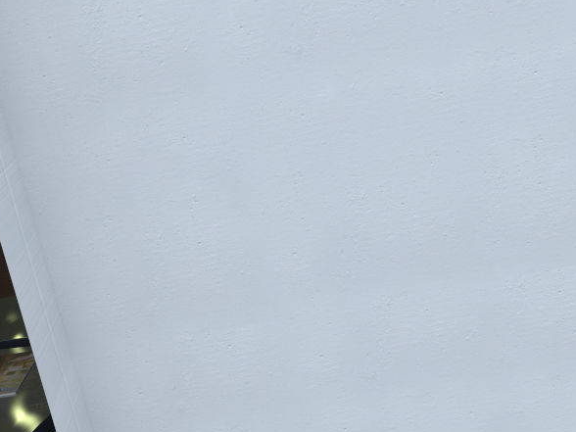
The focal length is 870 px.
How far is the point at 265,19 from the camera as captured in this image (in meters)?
1.54

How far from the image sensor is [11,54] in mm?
1534

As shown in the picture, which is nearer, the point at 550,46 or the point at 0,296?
the point at 550,46

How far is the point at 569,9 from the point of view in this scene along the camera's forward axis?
1.57 meters

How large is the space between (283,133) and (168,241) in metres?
0.31

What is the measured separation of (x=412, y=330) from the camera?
175 cm

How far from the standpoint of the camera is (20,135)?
1584 mm

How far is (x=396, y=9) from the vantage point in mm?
1548

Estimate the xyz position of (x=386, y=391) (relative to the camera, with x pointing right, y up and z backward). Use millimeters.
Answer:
(194, -349, -1791)

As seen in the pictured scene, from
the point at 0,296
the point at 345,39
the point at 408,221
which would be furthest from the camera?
the point at 0,296

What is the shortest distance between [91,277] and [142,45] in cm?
47

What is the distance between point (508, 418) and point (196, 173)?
80cm

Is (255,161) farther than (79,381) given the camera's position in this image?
No

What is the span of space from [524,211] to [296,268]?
441 mm

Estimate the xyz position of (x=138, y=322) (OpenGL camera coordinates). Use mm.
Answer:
(-297, -212, -1718)

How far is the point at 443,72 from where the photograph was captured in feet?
5.21

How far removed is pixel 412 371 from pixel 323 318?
212 mm

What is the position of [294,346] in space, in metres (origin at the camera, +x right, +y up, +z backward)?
(0.01, -0.26, -1.75)

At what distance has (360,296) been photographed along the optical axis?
1.72 metres

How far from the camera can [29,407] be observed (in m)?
2.82

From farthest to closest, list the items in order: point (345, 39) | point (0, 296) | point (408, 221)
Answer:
point (0, 296)
point (408, 221)
point (345, 39)

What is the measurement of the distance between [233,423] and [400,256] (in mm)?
487
